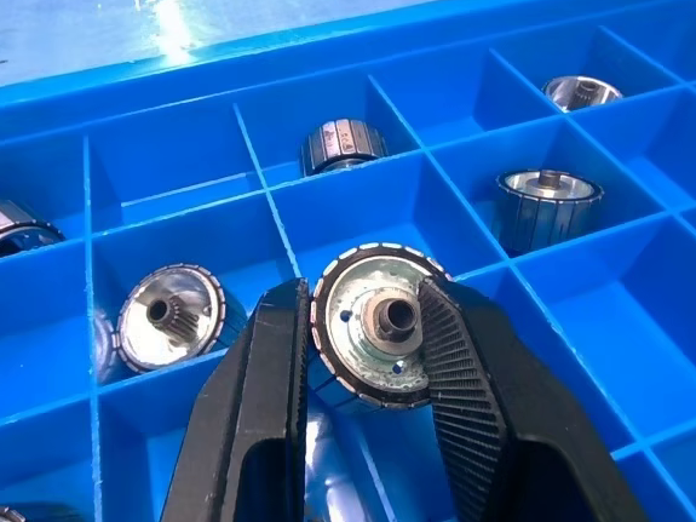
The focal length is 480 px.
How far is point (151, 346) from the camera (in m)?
0.134
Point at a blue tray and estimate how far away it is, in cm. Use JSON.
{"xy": [600, 299], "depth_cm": 16.3}
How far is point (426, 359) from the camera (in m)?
0.095
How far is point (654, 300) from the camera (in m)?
0.155
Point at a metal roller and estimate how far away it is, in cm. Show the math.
Pixel: (364, 311)
Opposite edges: (361, 412), (384, 243)
Size in the image = sqrt((384 - 361)^2 + (412 - 243)^2) = 171 px
Physical size: about 3.8 cm
Depth = focal length * physical size / size in the image = 480 * 3.8 / 171 = 10.7 cm
